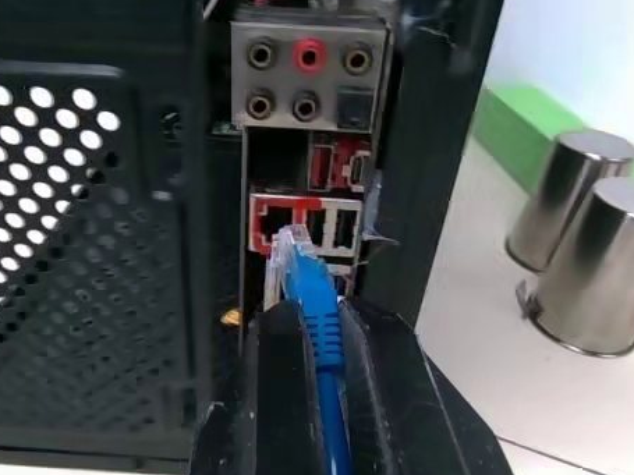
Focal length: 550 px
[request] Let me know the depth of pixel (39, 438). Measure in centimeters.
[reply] 21.0
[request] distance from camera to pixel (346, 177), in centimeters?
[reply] 15.9
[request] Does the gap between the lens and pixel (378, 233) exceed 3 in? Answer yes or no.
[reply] Yes
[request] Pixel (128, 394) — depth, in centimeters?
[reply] 19.9
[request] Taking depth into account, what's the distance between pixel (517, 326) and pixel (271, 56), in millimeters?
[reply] 262
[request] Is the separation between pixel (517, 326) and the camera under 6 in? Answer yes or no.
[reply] No
